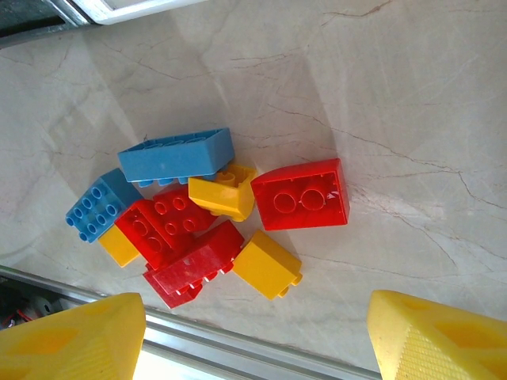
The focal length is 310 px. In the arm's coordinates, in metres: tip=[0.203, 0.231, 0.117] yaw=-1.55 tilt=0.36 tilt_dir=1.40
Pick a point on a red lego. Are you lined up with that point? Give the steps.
Red lego: pixel (303, 195)
Where the gripper would land: (309, 197)
Offset right in the image ≈ -0.003 m
Offset up in the image ≈ 0.001 m
Image right, in the arm's axes = (cos(yaw), sin(yaw)) = (cos(-1.55), sin(-1.55)) = (0.021, -1.000)
Image up, in the arm's axes = (-sin(yaw), cos(yaw)) = (1.000, 0.021)
Move = offset right · image right + offset up · image up = -0.003 · (0.021, -1.000) + 0.001 · (1.000, 0.021) = (0.001, 0.003) m
Target = tip + move = (0.203, 0.231) + (0.001, 0.003) = (0.204, 0.234) m
Distance to move = √(0.001² + 0.003²) = 0.003 m
Lined up (within 0.02 m)? 0.003 < 0.02, so yes
